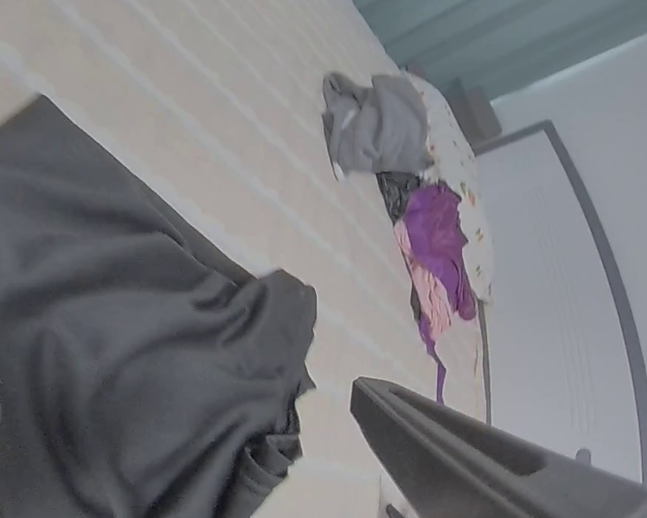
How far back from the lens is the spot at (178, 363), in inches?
8.3
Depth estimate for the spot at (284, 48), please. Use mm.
518
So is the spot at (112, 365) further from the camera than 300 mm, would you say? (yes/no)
no
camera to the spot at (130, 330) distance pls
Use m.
0.181
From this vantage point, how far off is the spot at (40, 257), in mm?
146
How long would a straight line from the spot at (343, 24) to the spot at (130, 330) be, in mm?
969
